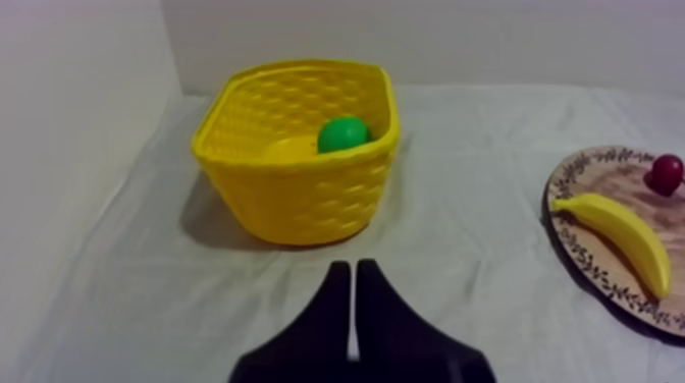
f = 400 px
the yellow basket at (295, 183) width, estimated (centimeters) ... 18.1
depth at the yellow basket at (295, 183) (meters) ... 0.321
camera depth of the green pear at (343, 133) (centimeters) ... 43.9
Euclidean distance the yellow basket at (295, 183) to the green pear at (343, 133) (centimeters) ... 13.7
